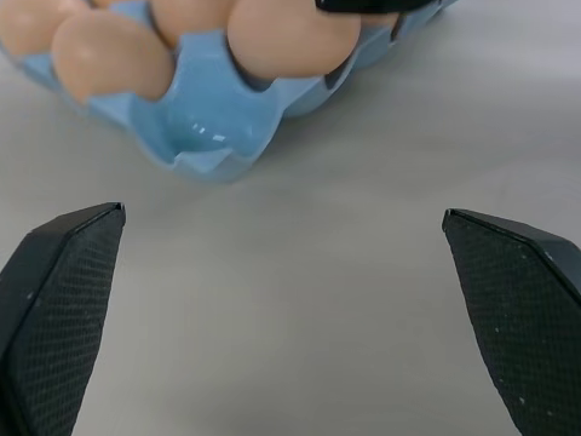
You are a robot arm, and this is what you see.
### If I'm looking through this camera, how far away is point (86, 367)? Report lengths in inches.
3 inches

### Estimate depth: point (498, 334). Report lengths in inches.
3 inches

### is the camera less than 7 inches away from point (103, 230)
Yes

